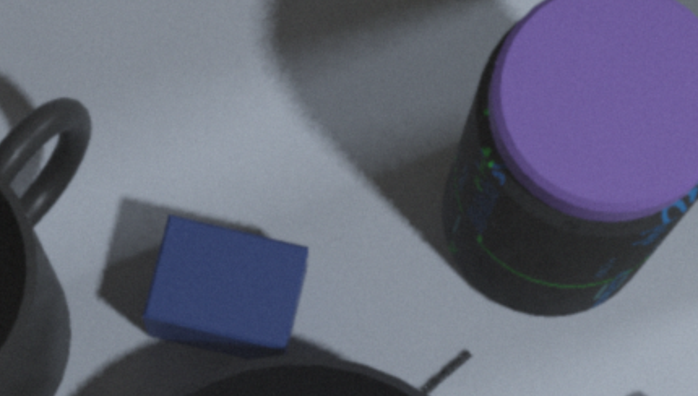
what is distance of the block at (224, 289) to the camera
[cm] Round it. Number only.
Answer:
67
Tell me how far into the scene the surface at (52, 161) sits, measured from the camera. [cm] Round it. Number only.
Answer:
68
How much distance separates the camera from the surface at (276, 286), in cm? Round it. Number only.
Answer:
67
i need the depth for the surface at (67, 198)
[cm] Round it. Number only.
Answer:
72
